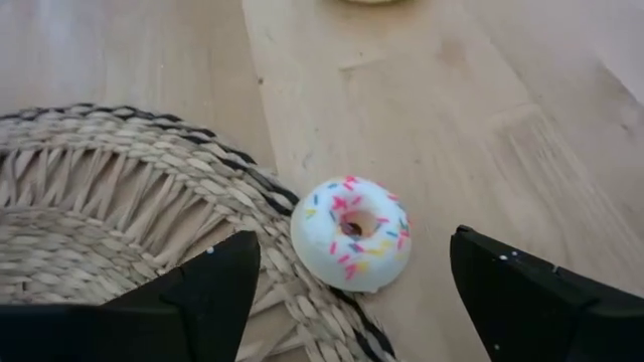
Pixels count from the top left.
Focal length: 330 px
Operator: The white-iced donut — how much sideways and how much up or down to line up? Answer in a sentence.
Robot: Slide 0.1 centimetres to the right and 1.1 centimetres down.
